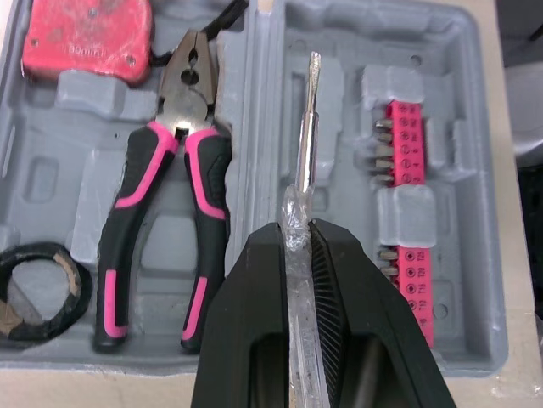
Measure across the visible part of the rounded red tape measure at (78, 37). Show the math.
True size ≈ 5.9 cm
Edge pixels: (27, 34), (151, 42)
Apparent size = sqrt((151 - 27)^2 + (42 - 34)^2) = 124 px
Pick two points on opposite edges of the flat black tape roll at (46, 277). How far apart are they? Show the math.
True size ≈ 4.4 cm
Edge pixels: (46, 241), (46, 341)
Apparent size = 341 - 241 = 100 px
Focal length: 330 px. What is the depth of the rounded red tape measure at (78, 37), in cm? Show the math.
Depth = focal length * true size / apparent size = 330 * 5.9 / 124 = 15.7 cm
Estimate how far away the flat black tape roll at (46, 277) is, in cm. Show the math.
Depth = focal length * true size / apparent size = 330 * 4.4 / 100 = 14.5 cm
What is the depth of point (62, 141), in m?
0.16
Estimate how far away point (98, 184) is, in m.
0.15
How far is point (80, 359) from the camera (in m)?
0.14
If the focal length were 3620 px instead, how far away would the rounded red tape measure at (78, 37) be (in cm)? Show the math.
Depth = focal length * true size / apparent size = 3620 * 5.9 / 124 = 172.2 cm
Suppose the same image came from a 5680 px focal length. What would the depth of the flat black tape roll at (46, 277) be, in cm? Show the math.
Depth = focal length * true size / apparent size = 5680 * 4.4 / 100 = 249.9 cm
